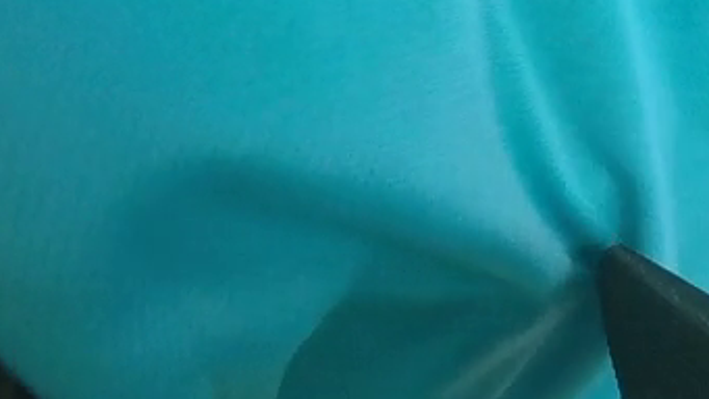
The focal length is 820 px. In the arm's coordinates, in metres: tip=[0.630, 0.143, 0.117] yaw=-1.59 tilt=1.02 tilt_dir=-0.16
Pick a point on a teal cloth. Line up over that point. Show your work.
Teal cloth: at (252, 17)
Where the gripper would land: (387, 259)
Gap right in the image ≈ -0.027 m
Gap up in the image ≈ 0.037 m
Image right, in the arm's axes = (cos(yaw), sin(yaw)) = (cos(-1.59), sin(-1.59)) = (-0.019, -1.000)
Image up, in the arm's axes = (-sin(yaw), cos(yaw)) = (1.000, -0.019)
Move = gap right × image right + gap up × image up = -0.027 × (-0.019, -1.000) + 0.037 × (1.000, -0.019) = (0.038, 0.026) m
New position = tip + move = (0.630, 0.143) + (0.038, 0.026) = (0.668, 0.169) m
Length of the move = √(0.038² + 0.026²) = 0.046 m
Lined up already (within 0.02 m)? 0.046 ≥ 0.02, so no
